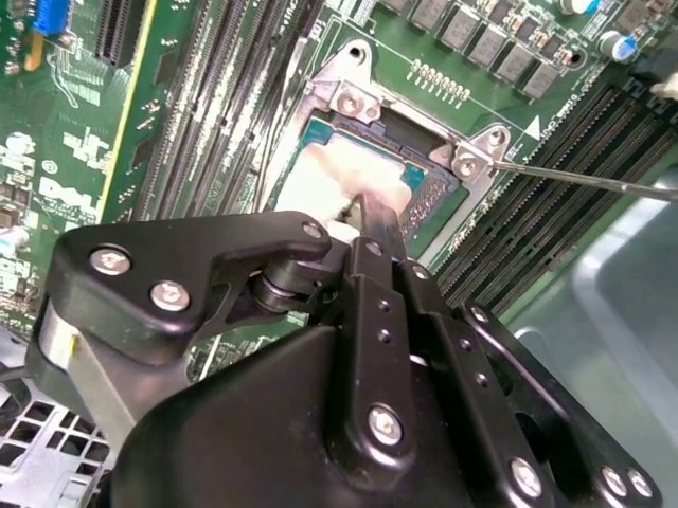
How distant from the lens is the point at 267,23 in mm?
127

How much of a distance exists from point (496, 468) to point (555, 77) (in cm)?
12.3

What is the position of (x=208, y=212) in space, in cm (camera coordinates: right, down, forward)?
(-5.0, -1.5, 16.2)

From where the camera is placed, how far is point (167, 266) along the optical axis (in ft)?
0.26

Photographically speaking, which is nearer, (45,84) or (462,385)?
(462,385)

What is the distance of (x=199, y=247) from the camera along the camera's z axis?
8.9cm

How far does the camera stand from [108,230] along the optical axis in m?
0.08

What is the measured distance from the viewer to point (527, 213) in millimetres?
160

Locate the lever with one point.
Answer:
[593, 183]

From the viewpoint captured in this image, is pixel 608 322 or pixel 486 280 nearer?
pixel 608 322

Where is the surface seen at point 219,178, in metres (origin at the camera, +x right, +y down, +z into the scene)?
(-0.044, -0.027, 0.155)

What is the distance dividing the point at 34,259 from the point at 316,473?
0.18 m

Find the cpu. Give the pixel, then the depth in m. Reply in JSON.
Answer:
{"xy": [319, 175], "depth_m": 0.148}

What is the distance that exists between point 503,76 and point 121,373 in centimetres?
13.1

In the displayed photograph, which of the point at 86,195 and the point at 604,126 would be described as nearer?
the point at 604,126

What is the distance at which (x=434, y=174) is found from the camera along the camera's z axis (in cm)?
15.2

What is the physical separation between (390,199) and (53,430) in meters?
0.23

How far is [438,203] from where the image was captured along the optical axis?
6.24 inches

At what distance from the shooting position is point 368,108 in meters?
0.14
